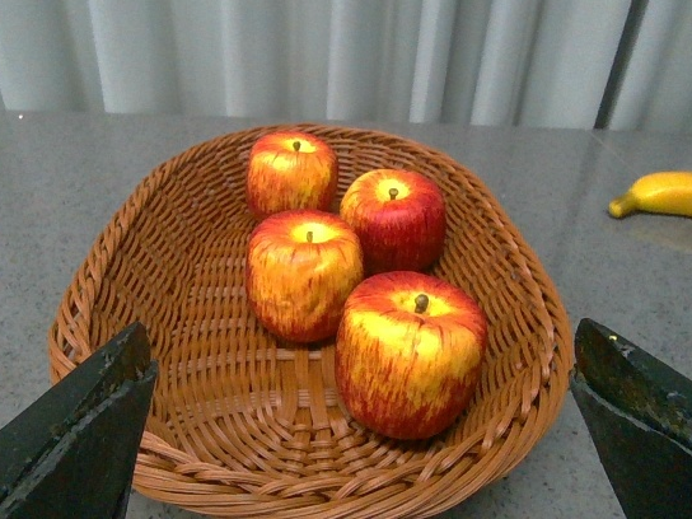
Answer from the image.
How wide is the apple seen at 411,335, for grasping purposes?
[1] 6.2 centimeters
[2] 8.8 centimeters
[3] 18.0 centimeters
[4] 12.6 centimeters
[1] 6.2 centimeters
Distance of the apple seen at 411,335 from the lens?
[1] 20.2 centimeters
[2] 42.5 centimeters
[1] 20.2 centimeters
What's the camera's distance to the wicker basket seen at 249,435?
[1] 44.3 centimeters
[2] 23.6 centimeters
[2] 23.6 centimeters
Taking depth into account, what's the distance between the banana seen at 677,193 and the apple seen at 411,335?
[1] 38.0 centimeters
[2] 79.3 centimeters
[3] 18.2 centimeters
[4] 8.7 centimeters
[1] 38.0 centimeters
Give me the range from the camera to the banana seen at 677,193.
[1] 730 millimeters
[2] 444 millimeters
[2] 444 millimeters
